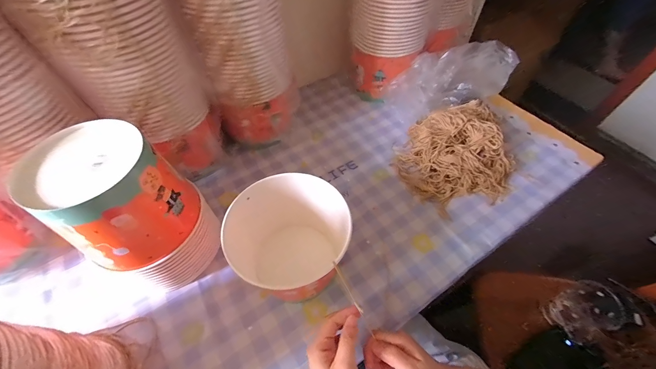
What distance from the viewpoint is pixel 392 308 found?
1.391 ft

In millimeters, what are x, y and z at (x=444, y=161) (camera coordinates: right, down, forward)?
(226, -45, 538)

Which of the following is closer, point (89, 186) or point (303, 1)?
point (89, 186)

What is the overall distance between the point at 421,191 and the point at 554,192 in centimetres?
28.5

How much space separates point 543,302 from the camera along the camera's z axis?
68.4 centimetres

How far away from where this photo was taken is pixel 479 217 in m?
0.516

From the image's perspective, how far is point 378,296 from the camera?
434mm

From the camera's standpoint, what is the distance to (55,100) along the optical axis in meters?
0.343

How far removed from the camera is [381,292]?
0.436 meters

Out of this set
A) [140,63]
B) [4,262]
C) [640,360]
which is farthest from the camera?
[640,360]

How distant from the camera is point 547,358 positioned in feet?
2.161

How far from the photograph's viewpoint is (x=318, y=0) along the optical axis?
0.689 meters

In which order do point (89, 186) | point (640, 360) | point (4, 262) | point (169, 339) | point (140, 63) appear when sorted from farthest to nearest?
point (640, 360), point (4, 262), point (169, 339), point (140, 63), point (89, 186)

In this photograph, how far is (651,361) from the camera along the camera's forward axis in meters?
0.565

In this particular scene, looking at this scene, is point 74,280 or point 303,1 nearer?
point 74,280

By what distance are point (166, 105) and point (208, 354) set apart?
0.359 metres

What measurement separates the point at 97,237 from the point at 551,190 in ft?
2.494

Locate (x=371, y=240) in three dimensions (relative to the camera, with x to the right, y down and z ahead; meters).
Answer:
(0.075, 0.096, 0.478)

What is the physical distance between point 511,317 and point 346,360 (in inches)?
24.82

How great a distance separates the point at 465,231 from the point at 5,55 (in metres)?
0.661

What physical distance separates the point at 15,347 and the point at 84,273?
0.256 m

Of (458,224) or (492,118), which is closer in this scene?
(458,224)

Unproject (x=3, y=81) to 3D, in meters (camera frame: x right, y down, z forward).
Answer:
(-0.350, -0.111, 0.300)
